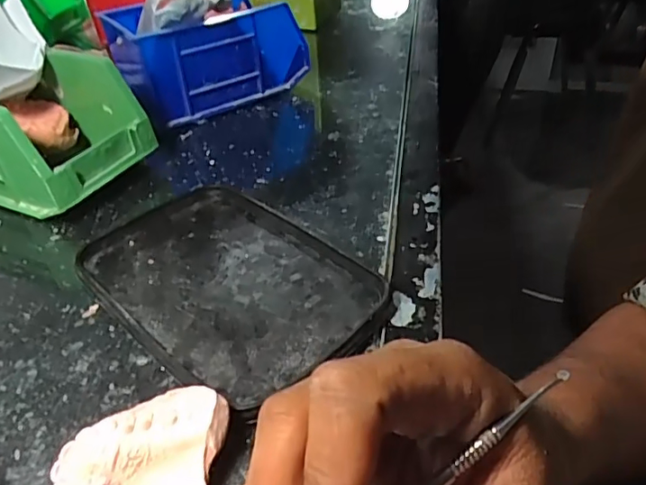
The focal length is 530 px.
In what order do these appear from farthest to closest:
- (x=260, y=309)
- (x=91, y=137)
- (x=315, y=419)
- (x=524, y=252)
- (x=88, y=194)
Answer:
(x=524, y=252), (x=91, y=137), (x=88, y=194), (x=260, y=309), (x=315, y=419)

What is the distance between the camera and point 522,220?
1.646 meters

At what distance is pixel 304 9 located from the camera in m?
0.725

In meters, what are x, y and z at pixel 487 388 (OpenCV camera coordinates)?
(0.049, 0.043, 0.157)

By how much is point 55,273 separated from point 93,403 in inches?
4.57

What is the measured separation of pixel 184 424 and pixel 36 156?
22.1cm

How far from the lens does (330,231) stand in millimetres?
360

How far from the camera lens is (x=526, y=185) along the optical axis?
1687mm

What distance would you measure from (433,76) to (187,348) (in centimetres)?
40.6

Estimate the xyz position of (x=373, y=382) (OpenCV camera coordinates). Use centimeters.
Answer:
(1.3, 3.5, 13.3)

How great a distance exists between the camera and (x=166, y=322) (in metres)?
0.304

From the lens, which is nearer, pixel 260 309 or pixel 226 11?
pixel 260 309

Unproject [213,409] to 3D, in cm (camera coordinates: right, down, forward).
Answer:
(-4.7, 7.1, 23.0)

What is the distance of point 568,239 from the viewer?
5.332 ft

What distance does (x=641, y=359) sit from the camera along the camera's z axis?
29.7cm

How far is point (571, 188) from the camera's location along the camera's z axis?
5.457 ft

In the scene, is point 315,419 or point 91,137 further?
point 91,137

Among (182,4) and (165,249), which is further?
(182,4)

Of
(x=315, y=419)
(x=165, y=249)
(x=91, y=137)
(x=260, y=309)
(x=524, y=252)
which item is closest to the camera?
(x=315, y=419)

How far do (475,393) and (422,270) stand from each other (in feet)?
0.573

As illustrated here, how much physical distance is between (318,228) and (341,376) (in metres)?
0.234

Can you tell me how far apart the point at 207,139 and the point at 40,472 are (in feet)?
1.020

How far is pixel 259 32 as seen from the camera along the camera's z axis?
1.634 feet
